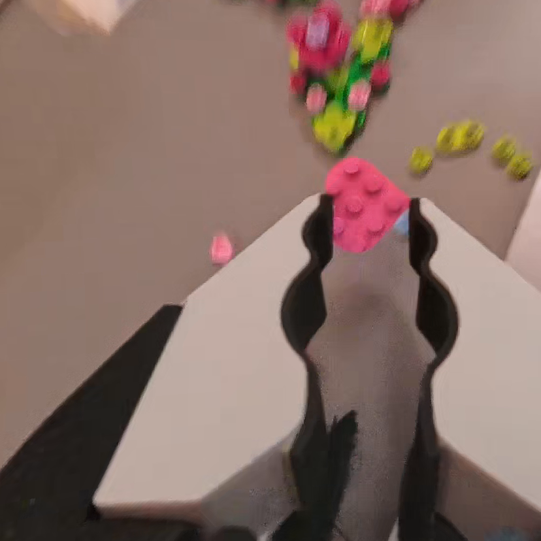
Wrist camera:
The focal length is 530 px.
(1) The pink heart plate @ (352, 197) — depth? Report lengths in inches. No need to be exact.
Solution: 6 inches
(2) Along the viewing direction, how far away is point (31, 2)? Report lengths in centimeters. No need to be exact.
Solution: 26 centimeters
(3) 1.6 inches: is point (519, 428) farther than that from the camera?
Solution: yes
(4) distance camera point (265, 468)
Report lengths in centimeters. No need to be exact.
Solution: 7 centimeters
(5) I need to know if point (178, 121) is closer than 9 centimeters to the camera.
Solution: no
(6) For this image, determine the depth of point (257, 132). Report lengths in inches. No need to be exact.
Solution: 8 inches
